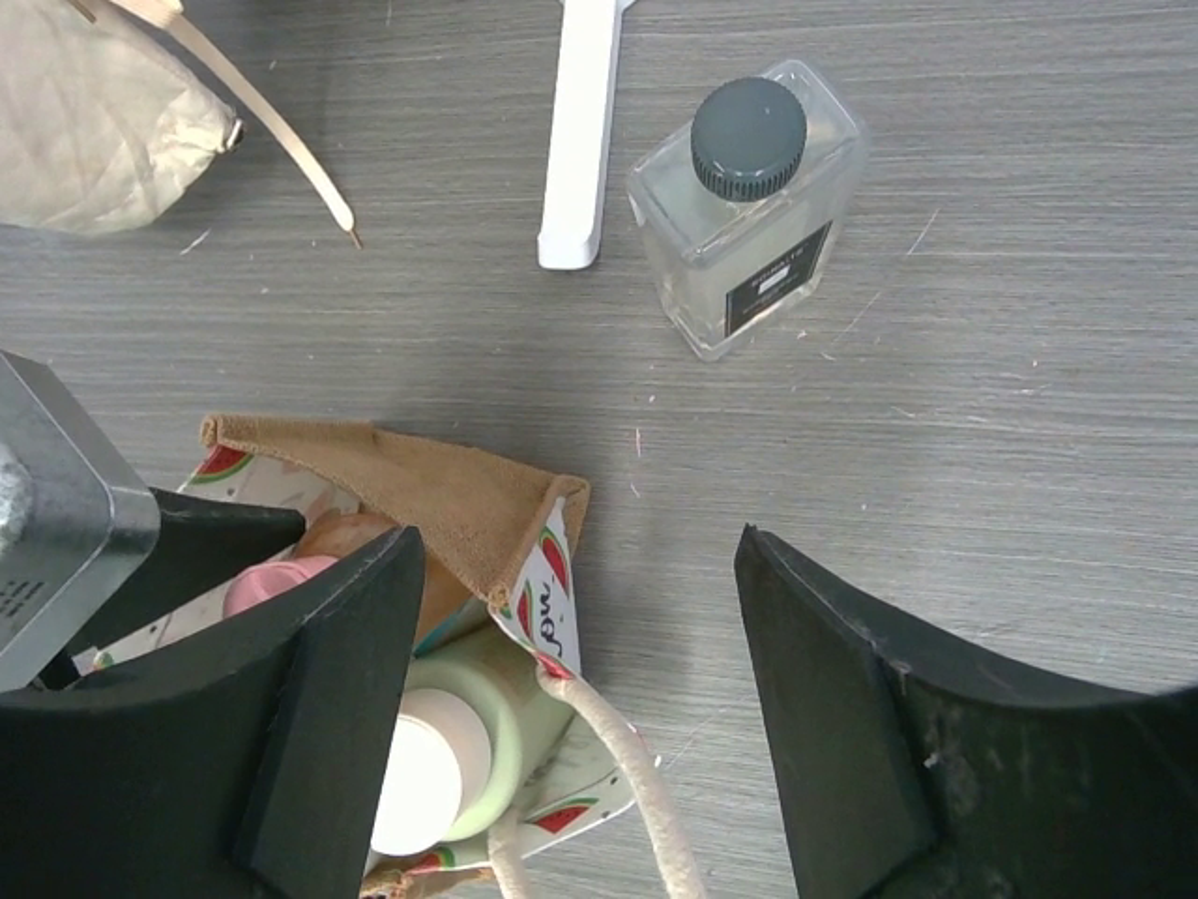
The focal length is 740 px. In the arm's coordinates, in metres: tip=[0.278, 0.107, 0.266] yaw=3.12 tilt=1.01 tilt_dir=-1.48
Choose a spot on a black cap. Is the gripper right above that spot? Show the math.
Black cap: at (751, 126)
Where the gripper would land: (672, 550)
Error right in the picture: about 0.040 m
Error up in the picture: about 0.128 m
Picture right, in the arm's axes = (cos(yaw), sin(yaw)) = (cos(3.12), sin(3.12)) = (-1.000, 0.022)
Picture up, in the arm's axes = (-sin(yaw), cos(yaw)) = (-0.022, -1.000)
Move = error right * picture right + error up * picture up = 0.040 * (-1.000, 0.022) + 0.128 * (-0.022, -1.000) = (-0.043, -0.127) m
Goal = tip + move = (0.278, 0.107) + (-0.043, -0.127) = (0.235, -0.020) m
Length of the move = sqrt((-0.043)^2 + (-0.127)^2) = 0.134 m
Lined up (within 0.02 m)? 0.134 >= 0.02, so no
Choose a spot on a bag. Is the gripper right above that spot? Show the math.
Bag: at (496, 519)
Where the gripper would land: (672, 550)
Error right in the picture: about -0.067 m
Error up in the picture: about 0.013 m
Picture right, in the arm's axes = (cos(yaw), sin(yaw)) = (cos(3.12), sin(3.12)) = (-1.000, 0.022)
Picture up, in the arm's axes = (-sin(yaw), cos(yaw)) = (-0.022, -1.000)
Move = error right * picture right + error up * picture up = -0.067 * (-1.000, 0.022) + 0.013 * (-0.022, -1.000) = (0.067, -0.014) m
Goal = tip + move = (0.278, 0.107) + (0.067, -0.014) = (0.345, 0.093) m
Length of the move = sqrt(0.067^2 + (-0.014)^2) = 0.068 m
Lined up (within 0.02 m)? 0.068 >= 0.02, so no
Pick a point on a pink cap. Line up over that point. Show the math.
Pink cap: at (272, 575)
Where the gripper would land: (672, 550)
Error right in the picture: about -0.105 m
Error up in the picture: about -0.008 m
Picture right, in the arm's axes = (cos(yaw), sin(yaw)) = (cos(3.12), sin(3.12)) = (-1.000, 0.022)
Picture up, in the arm's axes = (-sin(yaw), cos(yaw)) = (-0.022, -1.000)
Move = error right * picture right + error up * picture up = -0.105 * (-1.000, 0.022) + (-0.008) * (-0.022, -1.000) = (0.105, 0.006) m
Goal = tip + move = (0.278, 0.107) + (0.105, 0.006) = (0.383, 0.113) m
Length of the move = sqrt(0.105^2 + 0.006^2) = 0.105 m
Already lined up (within 0.02 m)? 0.105 >= 0.02, so no
